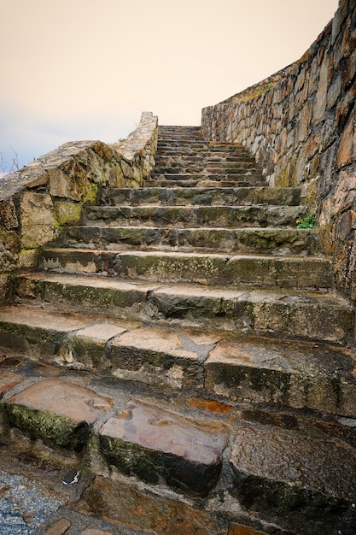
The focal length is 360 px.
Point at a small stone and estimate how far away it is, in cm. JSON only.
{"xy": [165, 447], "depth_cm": 127.8}
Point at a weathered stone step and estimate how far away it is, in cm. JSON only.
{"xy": [195, 268], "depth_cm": 220.4}
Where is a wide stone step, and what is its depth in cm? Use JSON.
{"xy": [195, 306], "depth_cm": 189.5}
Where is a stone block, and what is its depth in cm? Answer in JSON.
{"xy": [143, 510], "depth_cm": 121.0}
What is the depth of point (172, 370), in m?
1.597
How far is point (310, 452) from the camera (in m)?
1.232
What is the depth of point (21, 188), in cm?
242.1
